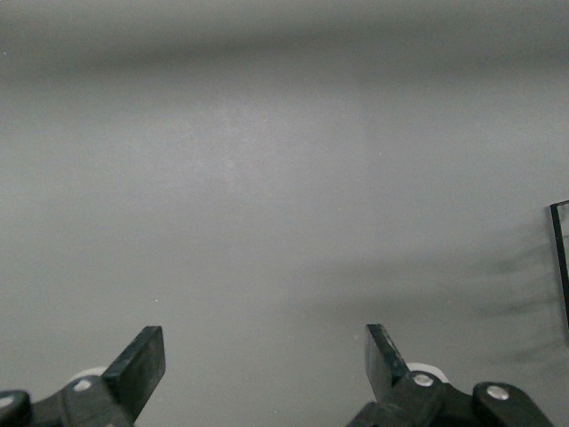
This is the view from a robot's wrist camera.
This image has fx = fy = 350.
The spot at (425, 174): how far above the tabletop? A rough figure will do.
It's 0 mm up.

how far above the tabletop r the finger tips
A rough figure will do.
I'd estimate 379 mm.

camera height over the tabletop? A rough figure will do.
It's 538 mm up.

